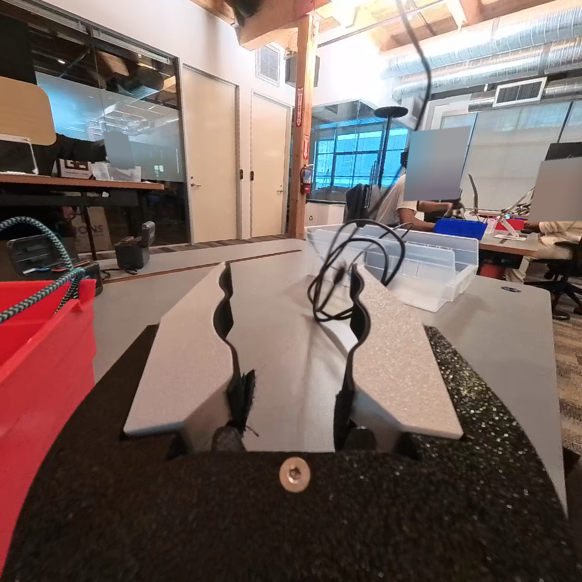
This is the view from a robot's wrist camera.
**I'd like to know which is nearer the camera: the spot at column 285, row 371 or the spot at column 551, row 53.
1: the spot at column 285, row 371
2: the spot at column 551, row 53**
1

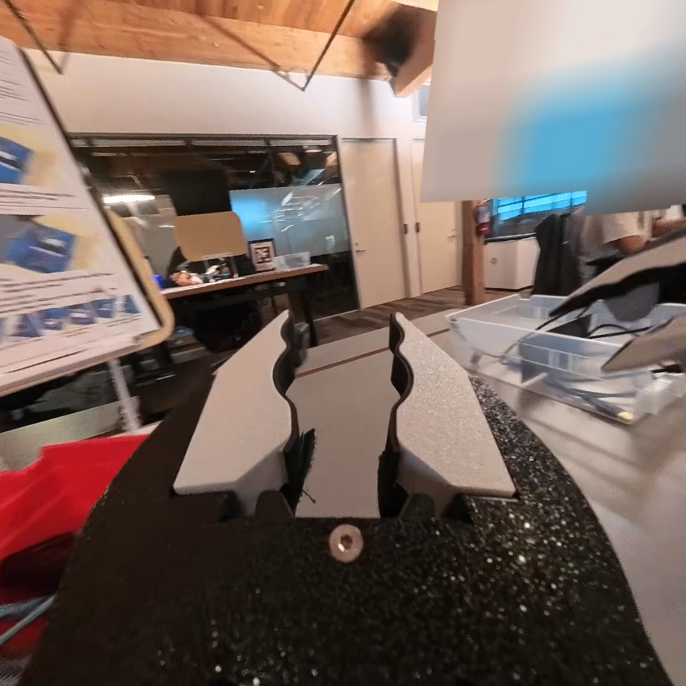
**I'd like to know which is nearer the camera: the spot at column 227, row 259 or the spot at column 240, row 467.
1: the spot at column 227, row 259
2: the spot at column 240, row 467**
2

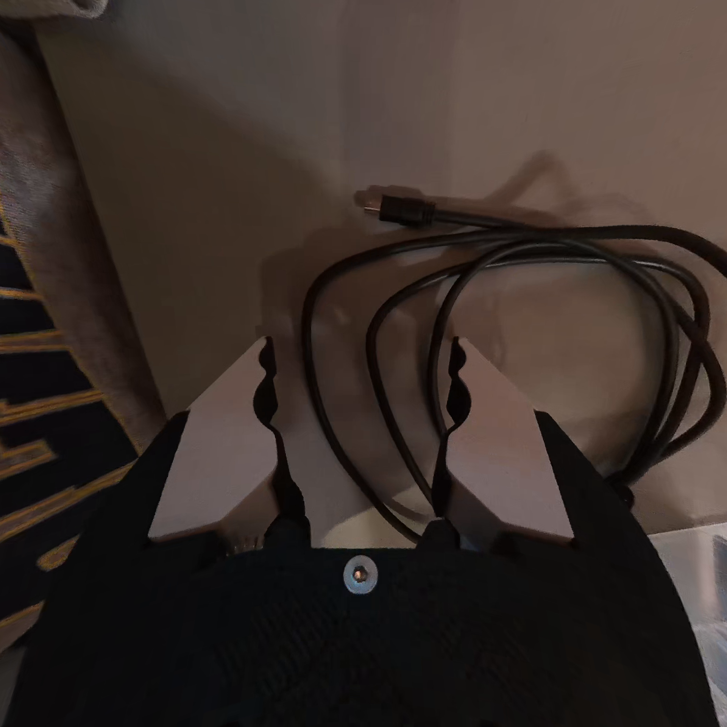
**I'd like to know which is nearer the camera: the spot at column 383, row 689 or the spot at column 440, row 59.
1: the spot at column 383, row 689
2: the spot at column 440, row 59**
1

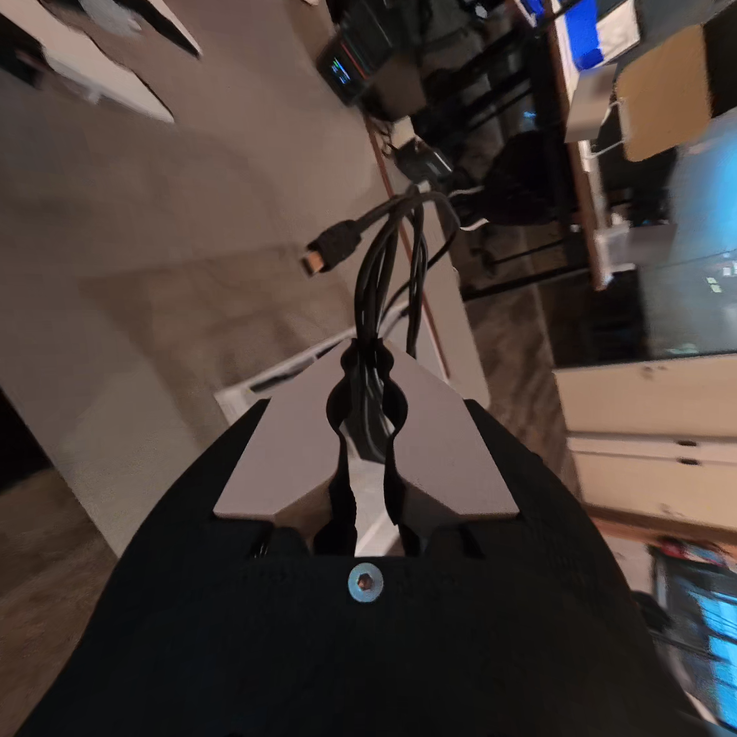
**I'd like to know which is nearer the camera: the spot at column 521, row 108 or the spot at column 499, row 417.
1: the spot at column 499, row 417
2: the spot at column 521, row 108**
1

